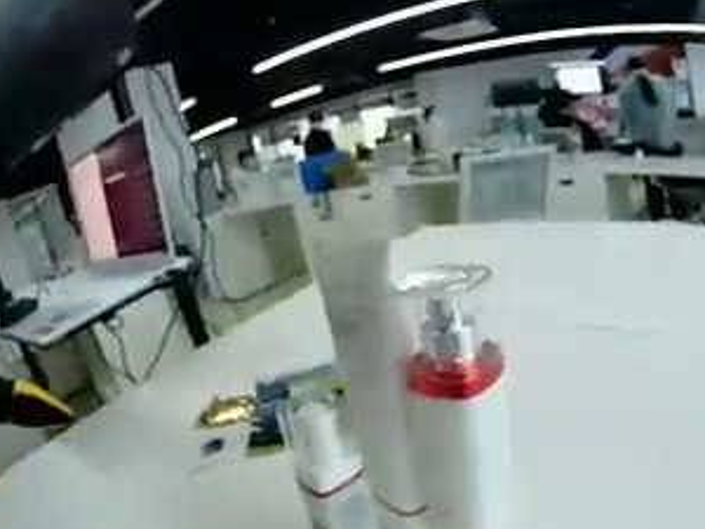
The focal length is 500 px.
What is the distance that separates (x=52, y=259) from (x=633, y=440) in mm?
5232

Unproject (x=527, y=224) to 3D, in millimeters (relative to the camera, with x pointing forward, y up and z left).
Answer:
(1107, 108, -404)

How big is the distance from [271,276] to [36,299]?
10.860ft

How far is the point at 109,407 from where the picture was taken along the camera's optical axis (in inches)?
22.90

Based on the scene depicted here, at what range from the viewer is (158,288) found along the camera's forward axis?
0.720 metres

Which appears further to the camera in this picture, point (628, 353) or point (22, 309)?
point (22, 309)

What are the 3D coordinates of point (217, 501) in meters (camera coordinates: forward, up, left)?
(0.343, -0.182, 0.105)

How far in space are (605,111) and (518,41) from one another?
51.80 inches

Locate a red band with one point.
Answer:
(457, 375)

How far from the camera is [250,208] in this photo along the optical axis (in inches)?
140.17

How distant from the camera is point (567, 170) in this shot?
225.5 centimetres

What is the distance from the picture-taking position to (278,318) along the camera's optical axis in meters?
0.772

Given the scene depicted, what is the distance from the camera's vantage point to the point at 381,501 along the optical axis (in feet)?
0.854

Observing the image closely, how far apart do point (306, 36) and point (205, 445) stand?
5.504 m

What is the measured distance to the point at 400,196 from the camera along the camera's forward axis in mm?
2781

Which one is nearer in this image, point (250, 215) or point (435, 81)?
point (250, 215)

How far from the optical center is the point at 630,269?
2.234ft

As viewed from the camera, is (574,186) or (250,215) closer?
(574,186)
